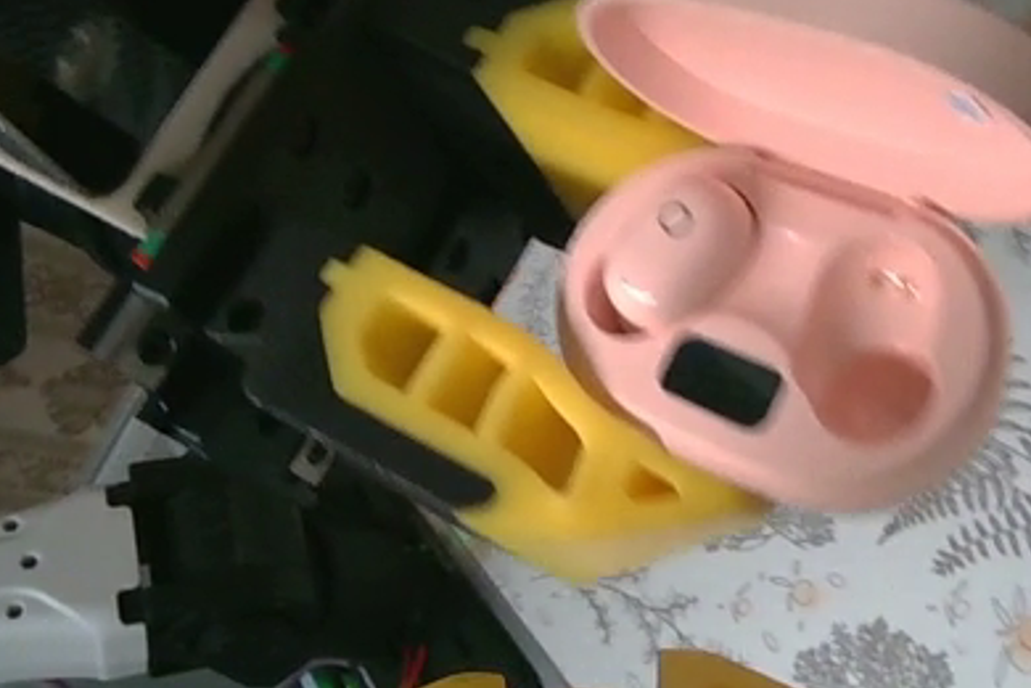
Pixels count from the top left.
**The earbud — real length?**
about 0.021m

**the earbud, width**
about 0.013m

**Estimate the true distance between the lid at (x=934, y=72) and the earbud at (x=693, y=244).**
about 0.041m

